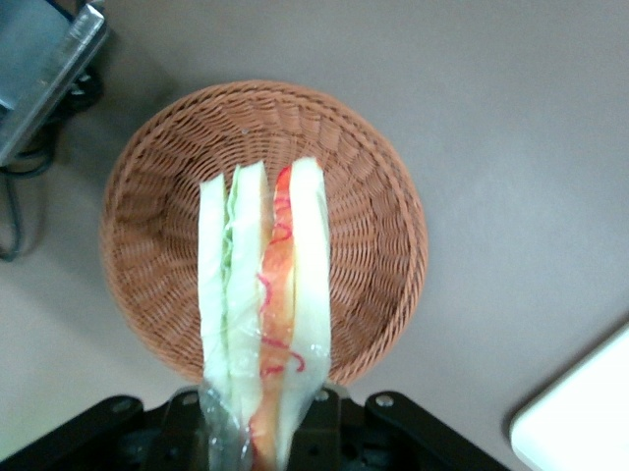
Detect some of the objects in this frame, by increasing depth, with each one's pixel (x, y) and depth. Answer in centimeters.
- brown wicker basket: [378, 231]; 36.6 cm
- white rectangular object: [581, 422]; 41.0 cm

